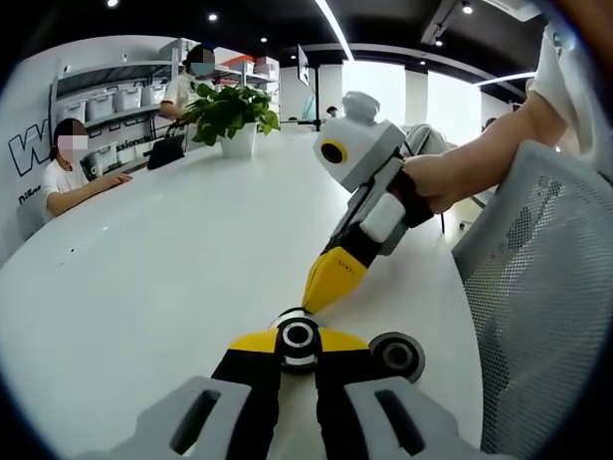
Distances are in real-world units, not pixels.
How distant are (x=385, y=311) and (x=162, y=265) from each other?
0.237 metres

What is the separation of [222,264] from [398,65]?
6.074 m

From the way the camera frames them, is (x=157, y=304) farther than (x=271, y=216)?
No

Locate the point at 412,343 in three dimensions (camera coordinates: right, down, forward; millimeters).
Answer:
(69, 73, 110)

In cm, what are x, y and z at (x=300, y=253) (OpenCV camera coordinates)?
(-0.7, 2.5, 22.7)

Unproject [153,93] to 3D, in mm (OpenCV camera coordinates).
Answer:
(-1580, -1432, 1399)

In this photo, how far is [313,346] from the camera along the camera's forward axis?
11.2 cm

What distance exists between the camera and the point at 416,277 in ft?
0.627

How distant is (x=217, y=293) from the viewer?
17.3cm

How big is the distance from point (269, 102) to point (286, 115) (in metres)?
5.127

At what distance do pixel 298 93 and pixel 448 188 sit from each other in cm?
583.8

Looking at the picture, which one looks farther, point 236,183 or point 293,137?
point 293,137

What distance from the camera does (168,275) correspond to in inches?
7.41

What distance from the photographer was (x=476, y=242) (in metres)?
0.199

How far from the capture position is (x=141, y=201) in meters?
0.389

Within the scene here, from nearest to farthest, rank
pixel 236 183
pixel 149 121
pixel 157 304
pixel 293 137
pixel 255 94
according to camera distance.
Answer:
pixel 157 304
pixel 236 183
pixel 255 94
pixel 293 137
pixel 149 121

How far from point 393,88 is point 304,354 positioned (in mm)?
5919

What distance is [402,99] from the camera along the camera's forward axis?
13.838 feet

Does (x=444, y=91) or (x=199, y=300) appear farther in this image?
(x=444, y=91)

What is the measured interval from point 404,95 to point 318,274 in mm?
5869

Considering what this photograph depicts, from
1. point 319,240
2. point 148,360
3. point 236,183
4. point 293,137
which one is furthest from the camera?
point 293,137

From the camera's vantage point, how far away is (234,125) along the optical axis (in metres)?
0.631

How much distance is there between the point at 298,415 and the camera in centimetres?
8.7
